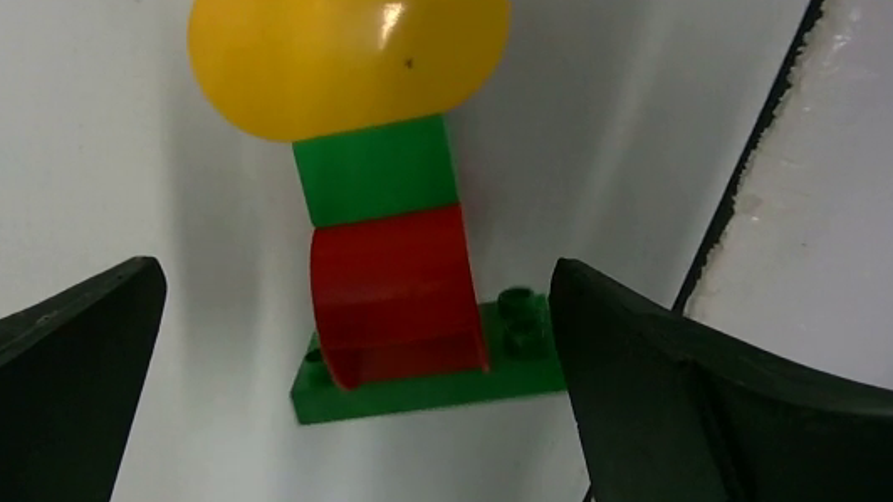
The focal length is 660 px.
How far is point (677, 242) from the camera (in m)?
0.18
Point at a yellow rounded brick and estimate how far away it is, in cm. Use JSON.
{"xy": [349, 22], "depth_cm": 12.4}
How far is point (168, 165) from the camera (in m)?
0.18
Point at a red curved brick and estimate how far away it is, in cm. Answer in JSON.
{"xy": [396, 299], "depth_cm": 12.9}
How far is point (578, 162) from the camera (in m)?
0.17
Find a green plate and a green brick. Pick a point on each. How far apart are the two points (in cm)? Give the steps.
Green plate: at (425, 402), depth ≈ 14.5 cm
Green brick: at (378, 170), depth ≈ 13.5 cm
Difference in the image plane ≈ 5.2 cm
Depth difference = 14.5 − 13.5 = 1.0 cm
Straight-line distance = √(difference in the image plane² + depth difference²) = √(5.2² + 1.0²) = 5.3 cm
